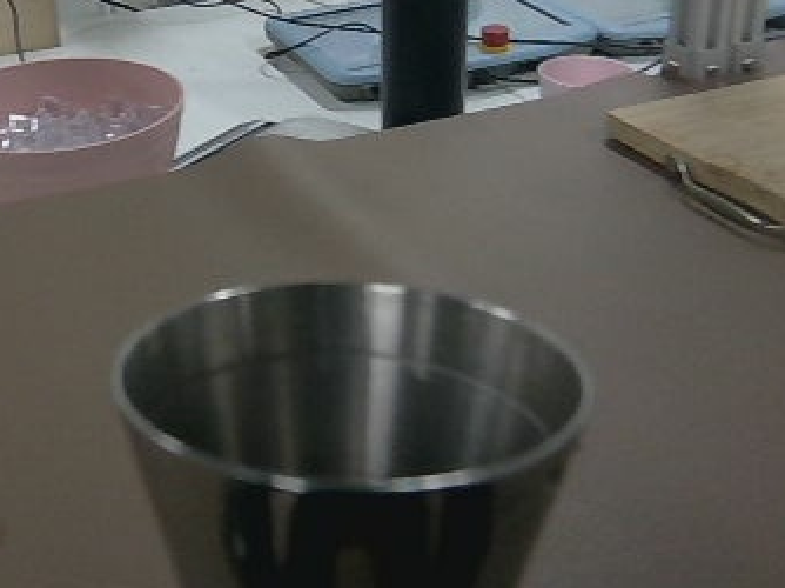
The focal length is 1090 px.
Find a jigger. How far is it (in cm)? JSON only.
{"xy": [370, 551], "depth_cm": 16.2}
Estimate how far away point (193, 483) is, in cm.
17.8
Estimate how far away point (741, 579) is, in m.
0.368
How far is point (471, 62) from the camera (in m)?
1.051
